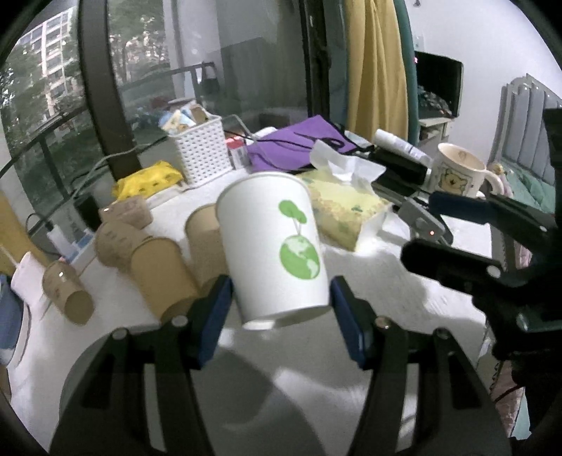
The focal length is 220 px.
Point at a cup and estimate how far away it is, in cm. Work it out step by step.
Location: (264, 213)
Edge pixels: (226, 259), (318, 239)
Size in pixels = √((318 - 226)² + (259 - 239)²) = 94 px
Real size ≈ 5.4 cm
Depth = focal length · real size / size in pixels = 220 · 5.4 / 94 = 12.6 cm
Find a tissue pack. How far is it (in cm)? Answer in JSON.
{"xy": [348, 216], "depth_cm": 22.4}
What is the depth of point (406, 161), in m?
0.325
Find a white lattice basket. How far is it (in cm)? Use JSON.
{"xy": [202, 146], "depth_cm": 36.0}
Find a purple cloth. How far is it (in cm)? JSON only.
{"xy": [268, 155], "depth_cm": 38.6}
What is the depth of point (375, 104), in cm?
74.7
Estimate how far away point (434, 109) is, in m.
1.007
